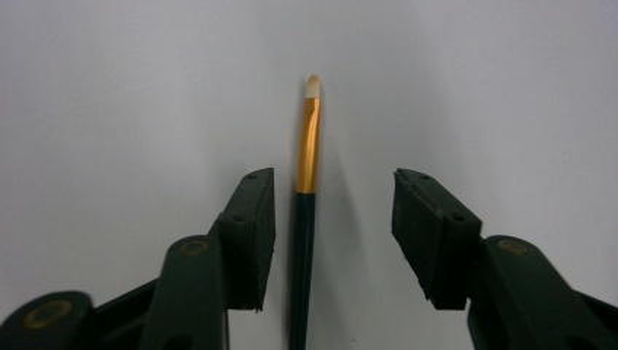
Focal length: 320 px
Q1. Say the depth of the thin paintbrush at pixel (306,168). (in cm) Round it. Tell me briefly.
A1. 12 centimeters or so.

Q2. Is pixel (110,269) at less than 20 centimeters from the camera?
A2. yep

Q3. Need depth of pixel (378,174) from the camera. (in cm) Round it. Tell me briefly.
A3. Close to 13 centimeters.

